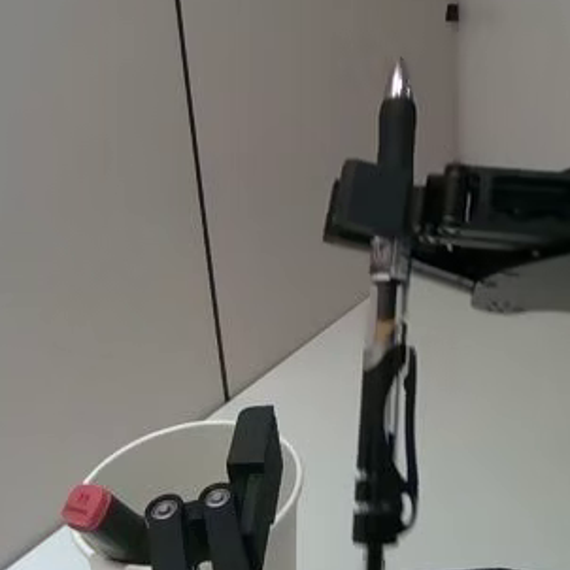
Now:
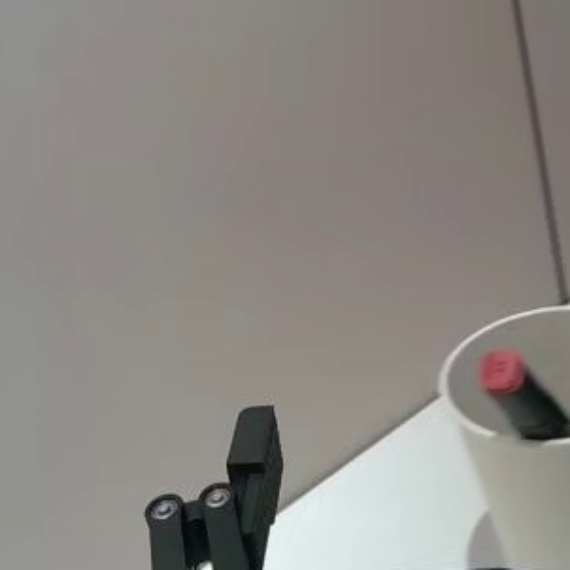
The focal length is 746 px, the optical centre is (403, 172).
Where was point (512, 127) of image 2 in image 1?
[180, 230]
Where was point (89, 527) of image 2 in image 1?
out of view
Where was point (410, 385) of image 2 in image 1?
[50, 499]
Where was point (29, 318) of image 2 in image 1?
out of view
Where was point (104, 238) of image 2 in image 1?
out of view
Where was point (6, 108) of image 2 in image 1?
out of view
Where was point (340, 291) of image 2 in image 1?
out of view
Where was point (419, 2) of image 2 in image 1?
[90, 106]
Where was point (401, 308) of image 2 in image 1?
[45, 417]
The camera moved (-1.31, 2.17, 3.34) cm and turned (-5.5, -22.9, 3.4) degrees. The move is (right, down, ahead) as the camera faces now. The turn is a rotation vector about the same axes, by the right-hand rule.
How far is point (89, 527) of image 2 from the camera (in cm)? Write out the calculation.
In image 1: out of view, so can't triangulate
Estimated depth ≈ 34.2 cm
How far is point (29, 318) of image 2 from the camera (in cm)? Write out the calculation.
In image 1: out of view, so can't triangulate
Estimated depth ≈ 31.4 cm
